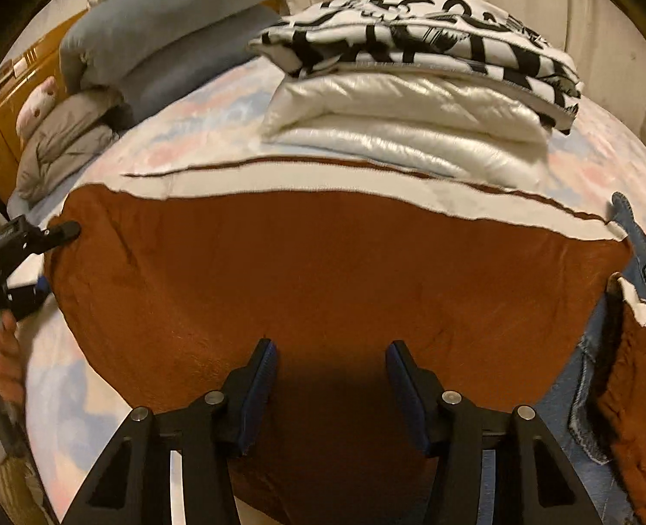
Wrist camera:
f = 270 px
- Can you see the large rust-brown garment?
- Yep
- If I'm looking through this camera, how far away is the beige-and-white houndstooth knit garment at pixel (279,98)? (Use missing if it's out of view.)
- missing
